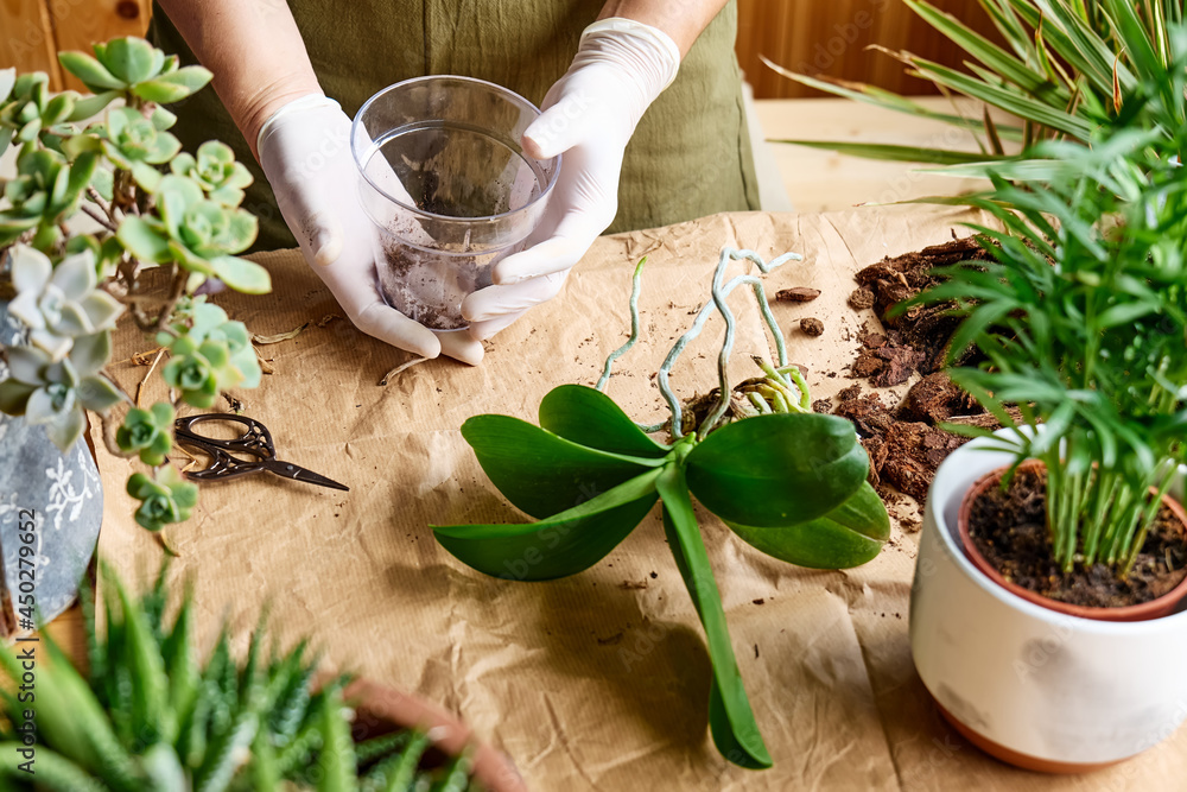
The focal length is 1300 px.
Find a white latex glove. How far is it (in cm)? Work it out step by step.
Location: (585, 165)
Opposite edges: (490, 336), (642, 25)
Size in the image = √((642 − 490)² + (336 − 25)²) = 346 px
True size ≈ 19.9 cm
Distance = focal length × true size / size in the image = 1300 × 19.9 / 346 = 74.8 cm
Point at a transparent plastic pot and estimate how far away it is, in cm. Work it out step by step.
Location: (445, 190)
Opposite edges: (433, 328), (455, 78)
Size in the image = √((455 − 433)² + (328 − 78)²) = 251 px
True size ≈ 14.0 cm
Distance = focal length × true size / size in the image = 1300 × 14.0 / 251 = 72.5 cm
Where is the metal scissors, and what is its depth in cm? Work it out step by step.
Location: (242, 447)
Opposite edges: (173, 430), (349, 488)
Size in the image = √((349 − 173)² + (488 − 430)²) = 185 px
True size ≈ 9.3 cm
Distance = focal length × true size / size in the image = 1300 × 9.3 / 185 = 65.4 cm
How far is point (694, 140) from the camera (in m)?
0.906
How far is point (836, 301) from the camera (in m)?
0.758
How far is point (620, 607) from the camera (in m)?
0.605
